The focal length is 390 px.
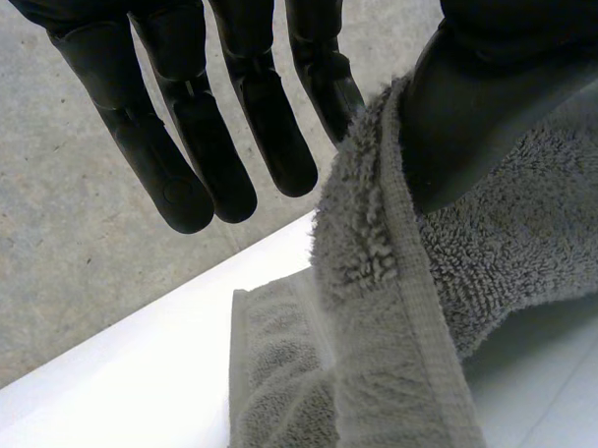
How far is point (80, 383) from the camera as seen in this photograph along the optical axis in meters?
0.401

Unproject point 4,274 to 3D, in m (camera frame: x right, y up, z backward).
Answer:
(-0.388, -0.067, -0.503)

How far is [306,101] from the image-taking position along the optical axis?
740 millimetres

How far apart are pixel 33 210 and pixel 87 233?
0.071 meters

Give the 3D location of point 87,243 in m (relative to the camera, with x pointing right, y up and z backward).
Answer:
(-0.305, -0.028, -0.552)

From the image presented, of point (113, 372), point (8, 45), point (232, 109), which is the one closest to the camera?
point (113, 372)

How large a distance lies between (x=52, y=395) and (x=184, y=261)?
0.262 metres

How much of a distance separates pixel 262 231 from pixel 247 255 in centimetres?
7.6

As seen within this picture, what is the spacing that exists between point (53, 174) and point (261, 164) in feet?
1.047

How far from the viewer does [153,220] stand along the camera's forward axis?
0.598m

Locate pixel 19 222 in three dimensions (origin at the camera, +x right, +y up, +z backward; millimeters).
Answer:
(-374, 2, -511)

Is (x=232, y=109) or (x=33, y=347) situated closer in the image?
(x=33, y=347)

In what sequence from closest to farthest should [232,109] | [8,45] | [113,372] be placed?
[113,372] < [8,45] < [232,109]

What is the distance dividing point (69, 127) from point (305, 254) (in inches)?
14.90

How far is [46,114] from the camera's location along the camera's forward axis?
0.527 metres

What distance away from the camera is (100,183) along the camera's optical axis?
22.08 inches

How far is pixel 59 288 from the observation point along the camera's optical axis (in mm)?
534

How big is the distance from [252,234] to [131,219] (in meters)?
0.200

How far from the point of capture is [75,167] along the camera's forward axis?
21.43 inches

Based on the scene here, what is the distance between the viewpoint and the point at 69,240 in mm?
541

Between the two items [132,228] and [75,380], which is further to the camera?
[132,228]

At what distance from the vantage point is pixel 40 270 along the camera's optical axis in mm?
523
